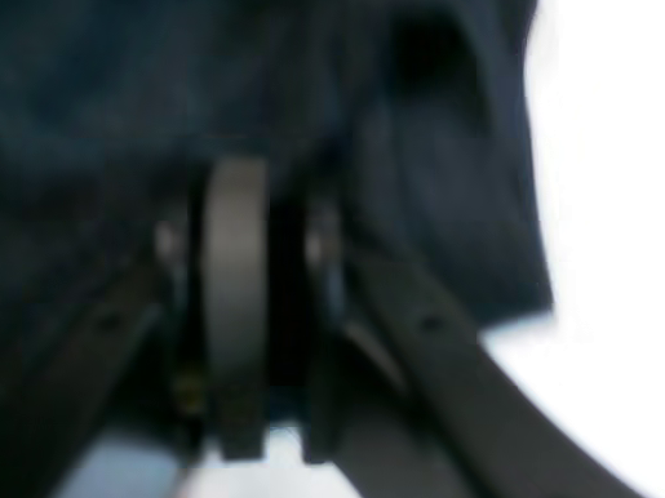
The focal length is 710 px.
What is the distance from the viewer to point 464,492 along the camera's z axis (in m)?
0.064

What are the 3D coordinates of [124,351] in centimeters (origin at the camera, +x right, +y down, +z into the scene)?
(-2.3, 1.1, 7.7)

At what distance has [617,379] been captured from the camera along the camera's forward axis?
0.478ft

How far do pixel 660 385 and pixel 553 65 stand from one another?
0.070 metres

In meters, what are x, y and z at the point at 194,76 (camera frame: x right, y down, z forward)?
(-0.026, -0.031, 0.128)

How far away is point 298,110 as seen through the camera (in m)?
0.128

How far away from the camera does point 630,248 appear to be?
153 mm

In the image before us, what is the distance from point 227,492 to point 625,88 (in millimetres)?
120

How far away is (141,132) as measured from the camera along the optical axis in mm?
125

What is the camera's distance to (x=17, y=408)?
0.068m

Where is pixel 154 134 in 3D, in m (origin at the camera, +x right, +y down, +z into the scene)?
(-0.032, -0.020, 0.125)

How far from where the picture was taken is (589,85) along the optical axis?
0.159m

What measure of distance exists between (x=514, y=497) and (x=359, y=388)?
3.0cm

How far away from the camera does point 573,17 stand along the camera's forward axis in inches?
6.39

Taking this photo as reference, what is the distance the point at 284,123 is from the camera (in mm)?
127

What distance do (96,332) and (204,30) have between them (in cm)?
7.1
